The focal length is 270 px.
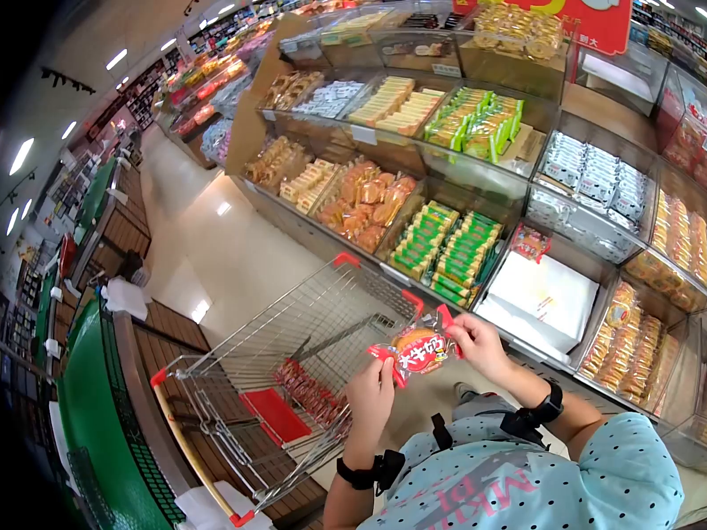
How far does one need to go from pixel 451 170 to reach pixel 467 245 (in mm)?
213

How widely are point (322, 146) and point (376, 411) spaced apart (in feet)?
3.58

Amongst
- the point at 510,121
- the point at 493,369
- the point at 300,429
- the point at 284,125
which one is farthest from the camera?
the point at 284,125

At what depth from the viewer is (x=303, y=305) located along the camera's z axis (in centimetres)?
94.5

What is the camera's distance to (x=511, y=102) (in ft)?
1.78

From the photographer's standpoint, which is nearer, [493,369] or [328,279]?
[493,369]

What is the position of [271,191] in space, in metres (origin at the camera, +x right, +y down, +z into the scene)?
(-0.360, -0.310, 1.113)

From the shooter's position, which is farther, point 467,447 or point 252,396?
point 252,396

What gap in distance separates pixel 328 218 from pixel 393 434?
1061 millimetres

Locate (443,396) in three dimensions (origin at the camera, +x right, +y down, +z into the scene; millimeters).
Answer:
(403, 631, 1139)

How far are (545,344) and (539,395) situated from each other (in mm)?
361

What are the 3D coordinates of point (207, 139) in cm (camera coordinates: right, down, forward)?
(-109.1, -87.0, 160.8)

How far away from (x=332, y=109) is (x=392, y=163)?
293 mm

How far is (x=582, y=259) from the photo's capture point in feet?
1.78

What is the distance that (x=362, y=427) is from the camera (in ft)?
1.05

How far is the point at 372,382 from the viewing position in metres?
0.34

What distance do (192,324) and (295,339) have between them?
1173 millimetres

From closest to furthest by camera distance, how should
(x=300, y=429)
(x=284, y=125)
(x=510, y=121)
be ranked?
(x=510, y=121) → (x=300, y=429) → (x=284, y=125)

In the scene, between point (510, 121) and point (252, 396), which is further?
point (252, 396)

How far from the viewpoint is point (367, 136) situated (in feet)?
2.31

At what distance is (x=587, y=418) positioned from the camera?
22.6 centimetres

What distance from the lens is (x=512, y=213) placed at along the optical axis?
0.66 m

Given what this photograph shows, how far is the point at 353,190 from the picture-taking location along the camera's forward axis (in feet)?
2.75
